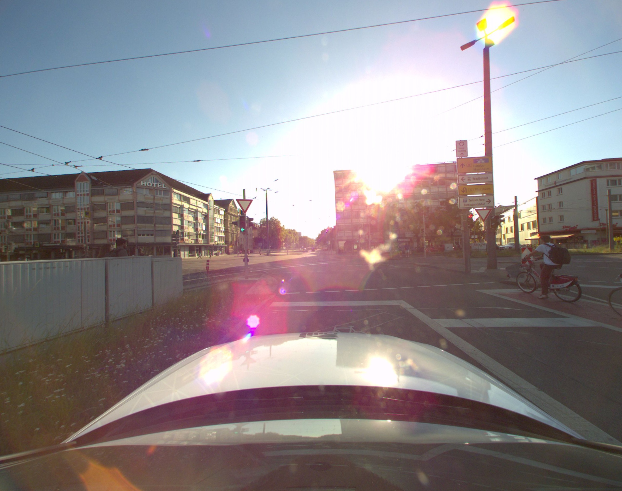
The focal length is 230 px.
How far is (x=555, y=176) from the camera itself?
49.0m

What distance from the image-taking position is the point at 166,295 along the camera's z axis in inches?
201

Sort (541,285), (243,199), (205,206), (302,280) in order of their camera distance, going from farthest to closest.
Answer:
(205,206) > (243,199) > (302,280) > (541,285)

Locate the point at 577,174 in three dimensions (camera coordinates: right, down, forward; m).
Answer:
(50.05, -13.09, 44.48)

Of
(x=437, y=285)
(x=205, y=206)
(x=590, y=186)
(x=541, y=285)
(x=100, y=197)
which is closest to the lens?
(x=541, y=285)

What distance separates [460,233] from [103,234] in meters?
78.3

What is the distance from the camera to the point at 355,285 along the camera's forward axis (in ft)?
30.1

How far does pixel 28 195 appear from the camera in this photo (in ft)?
171

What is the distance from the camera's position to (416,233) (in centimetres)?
4851

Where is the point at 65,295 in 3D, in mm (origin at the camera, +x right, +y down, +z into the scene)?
(-3633, 731, 3389)

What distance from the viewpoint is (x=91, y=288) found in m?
3.70

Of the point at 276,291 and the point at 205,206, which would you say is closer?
the point at 276,291

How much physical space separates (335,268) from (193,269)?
11.1 m

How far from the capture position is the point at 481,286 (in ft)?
27.0

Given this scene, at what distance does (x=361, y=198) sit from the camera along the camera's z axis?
179 feet

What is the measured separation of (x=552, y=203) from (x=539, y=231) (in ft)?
21.8

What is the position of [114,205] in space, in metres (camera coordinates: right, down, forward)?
(-42.97, -8.12, 49.72)

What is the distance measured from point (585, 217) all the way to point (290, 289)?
62061mm

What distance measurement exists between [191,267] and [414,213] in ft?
157

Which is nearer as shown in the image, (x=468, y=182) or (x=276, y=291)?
(x=276, y=291)

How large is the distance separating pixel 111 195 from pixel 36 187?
70.7 ft

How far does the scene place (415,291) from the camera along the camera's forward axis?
7657 millimetres

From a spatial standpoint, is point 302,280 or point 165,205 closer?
point 302,280
